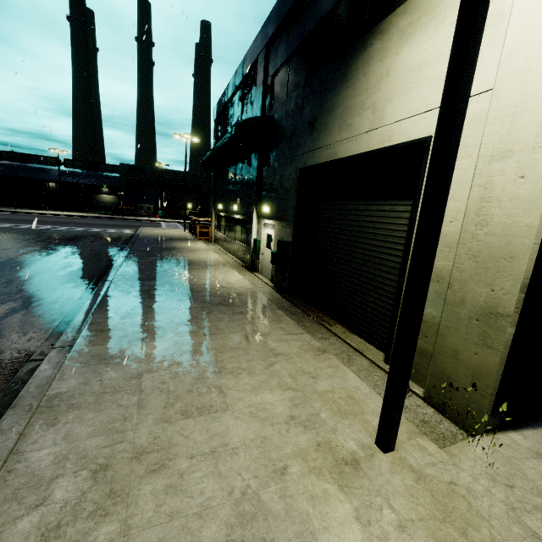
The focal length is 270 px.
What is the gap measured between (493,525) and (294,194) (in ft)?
29.4

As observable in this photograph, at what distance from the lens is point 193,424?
12.0 ft

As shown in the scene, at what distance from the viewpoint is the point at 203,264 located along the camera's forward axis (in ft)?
45.7

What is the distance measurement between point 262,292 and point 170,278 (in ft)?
12.3

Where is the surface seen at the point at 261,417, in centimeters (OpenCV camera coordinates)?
(-14, 211, 391)

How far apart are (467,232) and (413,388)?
2947 millimetres

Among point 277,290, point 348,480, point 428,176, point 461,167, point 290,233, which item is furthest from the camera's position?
point 277,290

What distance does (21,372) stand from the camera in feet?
15.5

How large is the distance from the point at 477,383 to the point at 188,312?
21.1 ft

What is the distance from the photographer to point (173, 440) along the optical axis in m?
3.39

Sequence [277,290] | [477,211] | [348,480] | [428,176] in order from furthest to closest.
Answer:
[277,290], [477,211], [348,480], [428,176]

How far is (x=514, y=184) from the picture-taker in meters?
3.57

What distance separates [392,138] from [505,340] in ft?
14.0

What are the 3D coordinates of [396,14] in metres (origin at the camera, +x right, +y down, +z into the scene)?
(2.59, -5.27, 5.57)

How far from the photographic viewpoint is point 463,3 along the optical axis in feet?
8.35

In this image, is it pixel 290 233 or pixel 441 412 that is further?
pixel 290 233

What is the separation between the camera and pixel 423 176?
500cm

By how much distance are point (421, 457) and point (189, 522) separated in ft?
9.31

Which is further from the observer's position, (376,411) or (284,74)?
(284,74)

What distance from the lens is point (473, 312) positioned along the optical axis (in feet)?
13.2

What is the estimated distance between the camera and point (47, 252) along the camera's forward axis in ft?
48.6

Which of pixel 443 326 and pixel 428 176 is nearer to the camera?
pixel 428 176

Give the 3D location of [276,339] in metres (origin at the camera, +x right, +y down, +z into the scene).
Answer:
(0.13, 1.60, 6.37)
